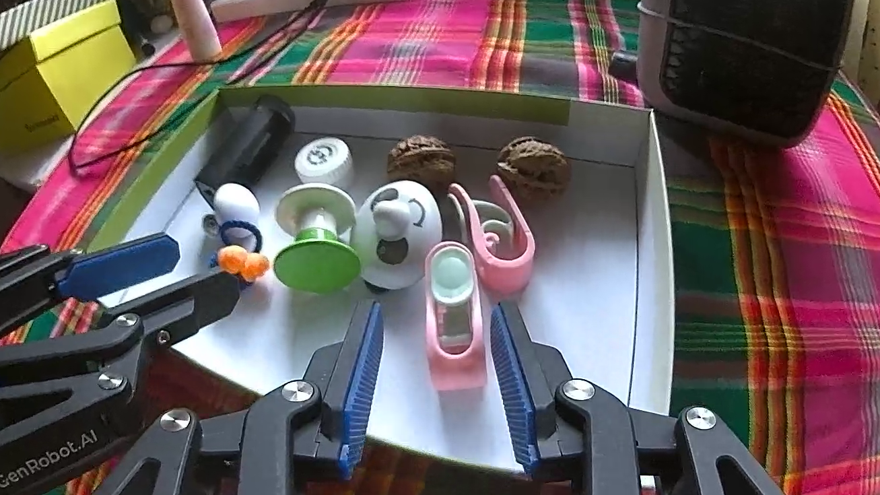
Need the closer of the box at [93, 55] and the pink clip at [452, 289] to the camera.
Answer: the pink clip
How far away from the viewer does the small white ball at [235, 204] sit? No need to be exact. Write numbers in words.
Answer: seven inches
